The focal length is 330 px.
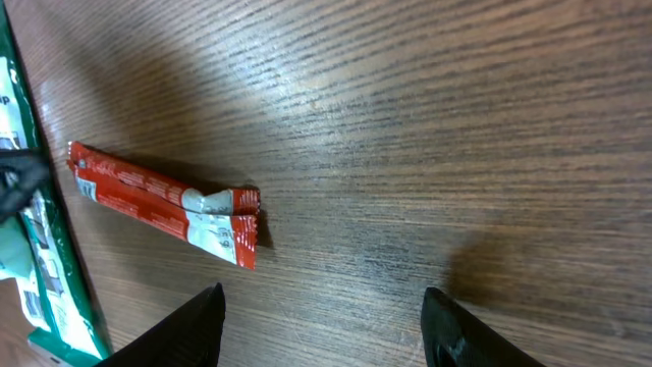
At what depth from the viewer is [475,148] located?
0.086 m

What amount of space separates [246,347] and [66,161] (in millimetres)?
161

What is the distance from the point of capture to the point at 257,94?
0.119 metres

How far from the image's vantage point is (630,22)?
6.5cm

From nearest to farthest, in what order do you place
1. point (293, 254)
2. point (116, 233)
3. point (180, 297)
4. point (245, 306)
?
point (293, 254)
point (245, 306)
point (180, 297)
point (116, 233)

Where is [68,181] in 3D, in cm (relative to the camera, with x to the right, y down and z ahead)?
(-17.6, -0.1, 22.7)

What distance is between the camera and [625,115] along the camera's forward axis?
0.069m

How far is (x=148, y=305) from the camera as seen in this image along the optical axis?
21.1 centimetres

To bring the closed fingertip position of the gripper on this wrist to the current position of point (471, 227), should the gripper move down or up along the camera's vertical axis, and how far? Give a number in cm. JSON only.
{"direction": "up", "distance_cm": 2.2}

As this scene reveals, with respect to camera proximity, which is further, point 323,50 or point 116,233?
point 116,233

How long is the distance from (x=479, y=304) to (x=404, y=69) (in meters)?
0.071

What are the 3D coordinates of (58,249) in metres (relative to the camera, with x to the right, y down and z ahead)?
(-0.195, 0.049, 0.241)

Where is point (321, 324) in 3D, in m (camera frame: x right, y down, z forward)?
(0.000, 0.057, 0.133)

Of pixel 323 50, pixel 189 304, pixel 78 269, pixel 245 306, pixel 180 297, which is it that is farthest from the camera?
pixel 78 269

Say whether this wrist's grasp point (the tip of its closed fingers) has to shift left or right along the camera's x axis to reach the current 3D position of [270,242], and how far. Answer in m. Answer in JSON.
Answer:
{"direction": "left", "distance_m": 0.021}

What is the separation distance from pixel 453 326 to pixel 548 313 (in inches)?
1.36

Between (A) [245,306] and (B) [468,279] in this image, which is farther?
(A) [245,306]

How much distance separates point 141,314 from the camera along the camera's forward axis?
0.723 feet

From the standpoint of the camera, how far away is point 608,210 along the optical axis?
2.93 inches

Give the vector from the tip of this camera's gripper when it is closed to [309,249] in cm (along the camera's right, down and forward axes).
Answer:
(-0.5, -1.0, 3.1)

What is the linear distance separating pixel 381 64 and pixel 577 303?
8.0 centimetres

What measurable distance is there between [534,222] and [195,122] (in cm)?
12.8

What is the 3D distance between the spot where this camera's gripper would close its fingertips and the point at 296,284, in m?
0.041

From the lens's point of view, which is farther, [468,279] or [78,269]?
[78,269]

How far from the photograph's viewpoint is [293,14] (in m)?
0.103

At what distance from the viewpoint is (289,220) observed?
0.416ft

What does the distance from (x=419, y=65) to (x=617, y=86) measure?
0.139 ft
